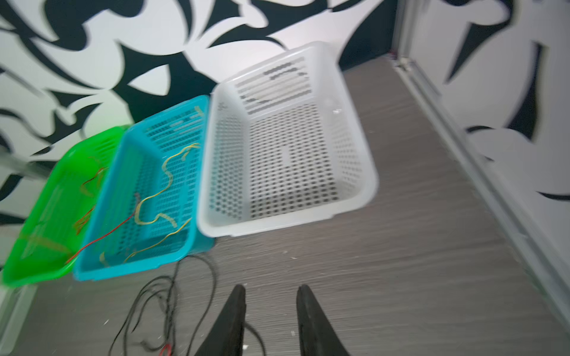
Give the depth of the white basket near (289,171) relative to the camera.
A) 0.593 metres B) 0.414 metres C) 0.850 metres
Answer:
B
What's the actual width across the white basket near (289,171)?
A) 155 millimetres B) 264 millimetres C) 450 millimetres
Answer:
B
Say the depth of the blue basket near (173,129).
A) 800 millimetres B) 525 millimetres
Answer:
B
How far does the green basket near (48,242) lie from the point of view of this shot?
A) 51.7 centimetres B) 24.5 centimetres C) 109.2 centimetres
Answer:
A
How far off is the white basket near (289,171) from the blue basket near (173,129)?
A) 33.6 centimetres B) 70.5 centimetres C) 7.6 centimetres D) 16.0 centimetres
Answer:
A
